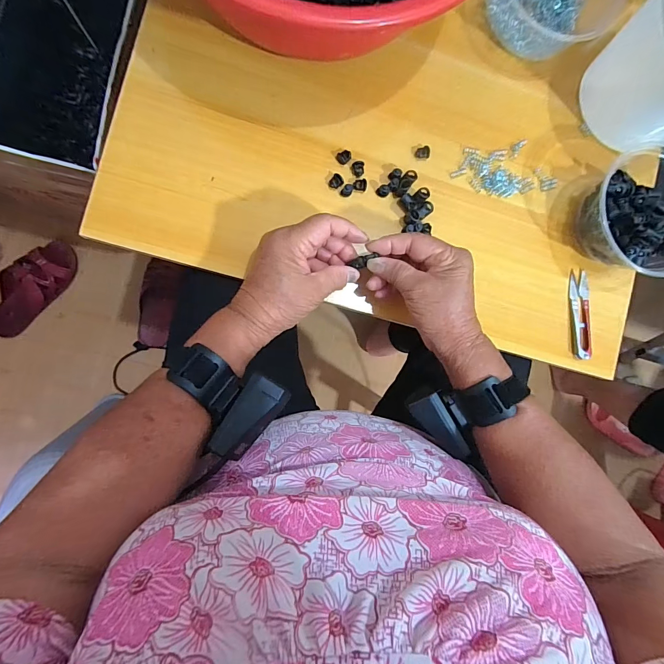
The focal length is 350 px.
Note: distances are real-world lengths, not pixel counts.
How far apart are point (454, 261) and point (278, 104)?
0.243 metres

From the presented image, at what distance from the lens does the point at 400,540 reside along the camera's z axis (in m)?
0.204

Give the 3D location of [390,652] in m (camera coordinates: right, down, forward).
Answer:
(0.025, 0.138, 0.153)

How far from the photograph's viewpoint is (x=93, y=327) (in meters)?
0.795

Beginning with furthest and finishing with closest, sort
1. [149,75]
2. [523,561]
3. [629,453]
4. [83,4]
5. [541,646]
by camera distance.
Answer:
[629,453], [83,4], [149,75], [523,561], [541,646]

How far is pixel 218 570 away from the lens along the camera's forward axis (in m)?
0.176

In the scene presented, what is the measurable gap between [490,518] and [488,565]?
0.036 m

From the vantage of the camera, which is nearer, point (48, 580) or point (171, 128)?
point (48, 580)

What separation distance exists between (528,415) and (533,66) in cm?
39.4

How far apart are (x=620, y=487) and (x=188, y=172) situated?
4.311 ft

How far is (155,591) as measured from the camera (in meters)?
0.170

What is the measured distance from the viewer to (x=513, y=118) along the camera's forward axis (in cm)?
39.7

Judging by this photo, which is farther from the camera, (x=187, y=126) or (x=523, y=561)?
(x=187, y=126)

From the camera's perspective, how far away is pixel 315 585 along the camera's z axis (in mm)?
180

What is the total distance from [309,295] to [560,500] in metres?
0.255

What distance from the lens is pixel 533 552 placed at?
0.200 m

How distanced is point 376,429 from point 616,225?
32.8 cm

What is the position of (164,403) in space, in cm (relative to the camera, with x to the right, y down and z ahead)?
(-12.0, 5.1, 25.6)

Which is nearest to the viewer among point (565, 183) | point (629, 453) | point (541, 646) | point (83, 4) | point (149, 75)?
point (541, 646)

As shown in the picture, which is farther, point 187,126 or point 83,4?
point 83,4

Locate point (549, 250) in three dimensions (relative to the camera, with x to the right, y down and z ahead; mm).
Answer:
(251, -94, 410)

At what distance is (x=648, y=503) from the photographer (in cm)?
100.4

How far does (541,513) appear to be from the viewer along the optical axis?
10.89 inches
